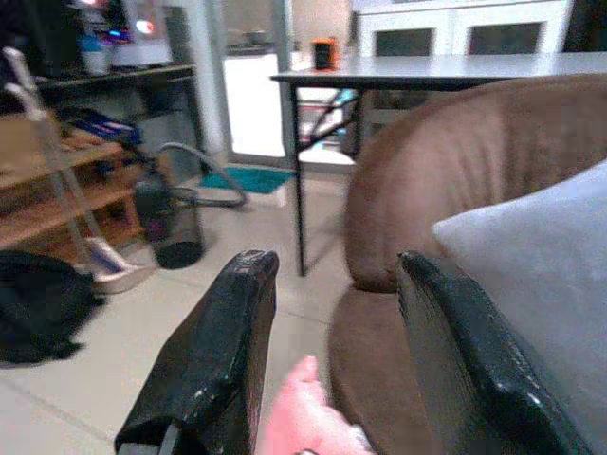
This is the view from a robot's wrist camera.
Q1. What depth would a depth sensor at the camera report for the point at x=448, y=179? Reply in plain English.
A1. It's about 694 mm away.

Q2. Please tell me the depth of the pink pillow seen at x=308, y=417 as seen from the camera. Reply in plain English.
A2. About 545 mm from the camera.

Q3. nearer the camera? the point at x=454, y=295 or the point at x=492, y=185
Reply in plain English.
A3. Pretty sure it's the point at x=454, y=295.

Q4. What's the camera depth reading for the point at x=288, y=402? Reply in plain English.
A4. About 581 mm from the camera.

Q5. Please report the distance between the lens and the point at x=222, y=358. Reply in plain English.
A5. That's 60 mm.

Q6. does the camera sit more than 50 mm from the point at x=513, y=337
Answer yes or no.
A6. Yes

